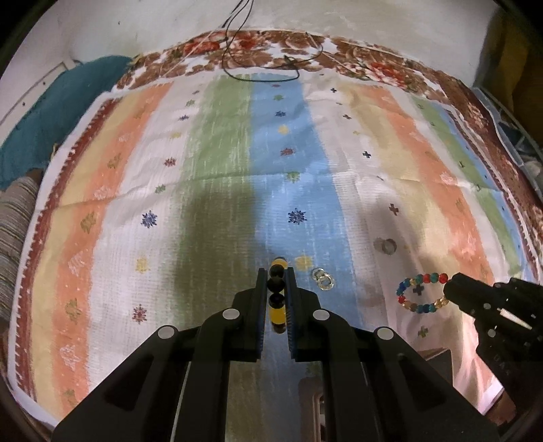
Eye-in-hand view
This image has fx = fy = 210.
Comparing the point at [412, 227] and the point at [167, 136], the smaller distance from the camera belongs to the point at [412, 227].
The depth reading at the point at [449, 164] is 34.2 cm.
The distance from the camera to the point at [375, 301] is 20.4 cm.
